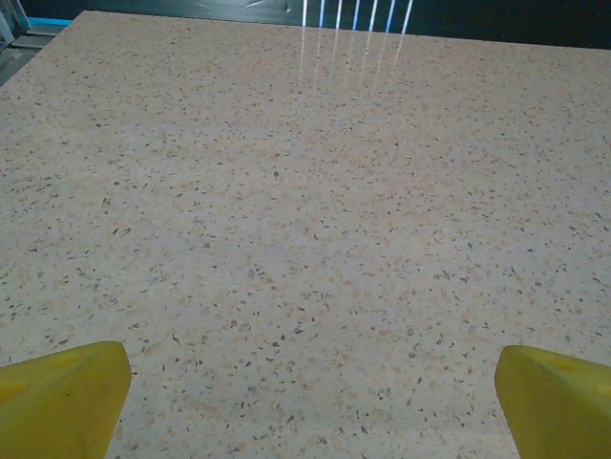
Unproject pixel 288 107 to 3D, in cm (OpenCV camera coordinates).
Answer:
(-1.3, -9.7, 29.8)

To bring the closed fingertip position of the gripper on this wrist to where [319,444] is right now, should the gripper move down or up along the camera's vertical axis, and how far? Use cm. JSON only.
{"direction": "down", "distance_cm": 4.9}

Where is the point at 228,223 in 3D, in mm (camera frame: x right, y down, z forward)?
(-44, -3, 214)

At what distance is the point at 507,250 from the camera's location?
215 mm

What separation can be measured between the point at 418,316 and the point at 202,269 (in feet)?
0.366

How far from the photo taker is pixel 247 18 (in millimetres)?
427

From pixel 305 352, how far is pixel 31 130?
9.68 inches

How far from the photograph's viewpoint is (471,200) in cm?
24.1

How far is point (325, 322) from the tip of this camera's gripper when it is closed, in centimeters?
8.6

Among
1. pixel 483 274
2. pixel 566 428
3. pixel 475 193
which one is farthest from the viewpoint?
pixel 475 193

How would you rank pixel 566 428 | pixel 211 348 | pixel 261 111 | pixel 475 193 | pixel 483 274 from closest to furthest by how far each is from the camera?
pixel 566 428 < pixel 211 348 < pixel 483 274 < pixel 475 193 < pixel 261 111

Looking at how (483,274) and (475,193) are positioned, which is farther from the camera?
(475,193)

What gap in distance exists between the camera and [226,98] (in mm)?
300

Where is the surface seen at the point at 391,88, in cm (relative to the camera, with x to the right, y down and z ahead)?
(7.7, -12.5, 32.9)

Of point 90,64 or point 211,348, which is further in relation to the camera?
point 90,64

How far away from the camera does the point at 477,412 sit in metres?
0.155

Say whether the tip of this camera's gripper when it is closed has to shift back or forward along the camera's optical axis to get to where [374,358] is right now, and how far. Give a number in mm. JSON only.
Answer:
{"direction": "forward", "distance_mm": 75}

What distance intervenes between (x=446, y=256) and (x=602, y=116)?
24.4 cm

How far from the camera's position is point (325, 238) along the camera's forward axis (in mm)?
212

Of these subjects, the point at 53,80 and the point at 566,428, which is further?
the point at 53,80

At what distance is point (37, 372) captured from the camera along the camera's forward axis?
74 millimetres

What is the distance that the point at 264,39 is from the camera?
378mm

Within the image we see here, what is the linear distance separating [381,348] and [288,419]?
0.170 feet

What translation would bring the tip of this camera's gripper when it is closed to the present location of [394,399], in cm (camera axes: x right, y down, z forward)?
(3.7, 3.8, 6.3)

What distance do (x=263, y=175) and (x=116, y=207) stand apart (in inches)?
3.55

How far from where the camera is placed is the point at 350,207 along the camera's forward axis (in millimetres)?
229

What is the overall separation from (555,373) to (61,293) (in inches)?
7.79
